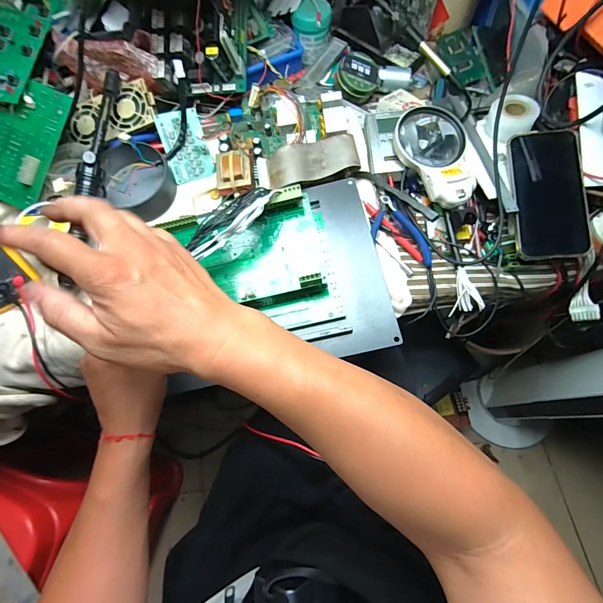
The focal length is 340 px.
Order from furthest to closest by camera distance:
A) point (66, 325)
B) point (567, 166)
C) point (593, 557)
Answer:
point (593, 557) → point (567, 166) → point (66, 325)

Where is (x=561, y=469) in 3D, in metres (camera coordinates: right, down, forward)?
(0.782, 0.507, 1.015)

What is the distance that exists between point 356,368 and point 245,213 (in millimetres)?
212

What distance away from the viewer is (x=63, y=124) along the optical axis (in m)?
0.43

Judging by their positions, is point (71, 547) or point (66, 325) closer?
point (66, 325)

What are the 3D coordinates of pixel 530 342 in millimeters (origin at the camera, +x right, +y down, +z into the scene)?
(491, 88, 724)

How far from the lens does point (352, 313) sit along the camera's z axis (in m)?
0.40

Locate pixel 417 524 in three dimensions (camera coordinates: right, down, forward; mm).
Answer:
(77, 147, 221)

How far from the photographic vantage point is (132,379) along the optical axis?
0.32 meters

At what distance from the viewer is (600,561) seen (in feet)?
3.03

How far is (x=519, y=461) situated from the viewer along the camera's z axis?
0.96 meters

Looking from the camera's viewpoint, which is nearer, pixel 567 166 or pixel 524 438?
pixel 567 166

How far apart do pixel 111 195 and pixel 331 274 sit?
0.35 m

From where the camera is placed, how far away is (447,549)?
21.8 cm

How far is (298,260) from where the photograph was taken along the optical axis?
15.13 inches

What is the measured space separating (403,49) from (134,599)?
816 millimetres

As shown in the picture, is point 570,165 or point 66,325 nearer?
point 66,325

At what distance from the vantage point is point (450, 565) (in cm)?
21.8

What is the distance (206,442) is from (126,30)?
94.6 cm

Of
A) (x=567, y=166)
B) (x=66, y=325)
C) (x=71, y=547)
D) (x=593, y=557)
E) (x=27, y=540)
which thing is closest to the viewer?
(x=66, y=325)

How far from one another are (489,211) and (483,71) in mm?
228

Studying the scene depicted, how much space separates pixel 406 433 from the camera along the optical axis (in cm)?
21.7

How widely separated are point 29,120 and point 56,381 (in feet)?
1.12
